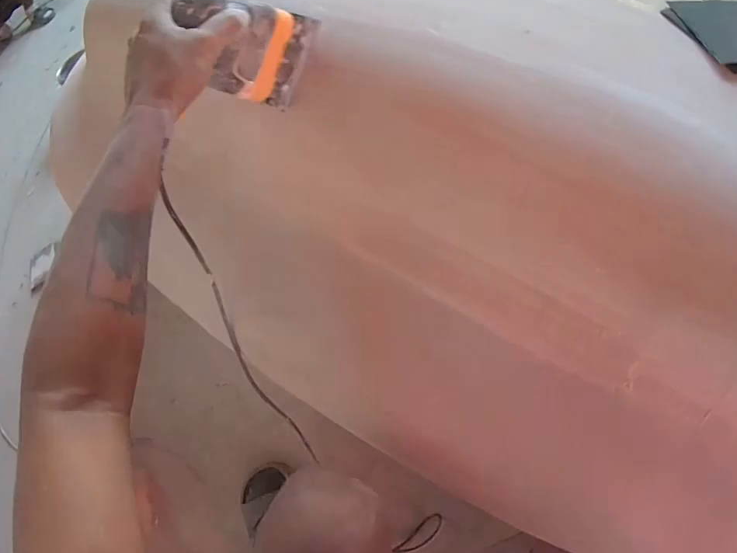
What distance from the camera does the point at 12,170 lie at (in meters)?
1.307

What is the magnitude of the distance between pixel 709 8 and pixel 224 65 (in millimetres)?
512

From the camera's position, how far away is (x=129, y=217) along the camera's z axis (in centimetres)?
30.2

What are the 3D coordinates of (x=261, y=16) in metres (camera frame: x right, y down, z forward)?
(-0.099, -0.234, 0.379)

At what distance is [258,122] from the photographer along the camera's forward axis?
20.15 inches

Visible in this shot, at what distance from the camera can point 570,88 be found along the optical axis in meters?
0.338

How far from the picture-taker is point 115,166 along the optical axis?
0.975 ft

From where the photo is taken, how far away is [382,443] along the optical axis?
0.531m

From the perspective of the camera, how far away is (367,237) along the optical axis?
0.480 meters

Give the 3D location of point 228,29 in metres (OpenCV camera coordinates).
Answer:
(-0.114, -0.196, 0.334)

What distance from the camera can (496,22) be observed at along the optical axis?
0.382m

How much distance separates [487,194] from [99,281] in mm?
314

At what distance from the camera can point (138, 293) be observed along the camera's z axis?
30.5 cm

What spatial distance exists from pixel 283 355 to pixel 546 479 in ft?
1.091

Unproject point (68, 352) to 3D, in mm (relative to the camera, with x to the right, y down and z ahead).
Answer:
(-183, 49, 248)
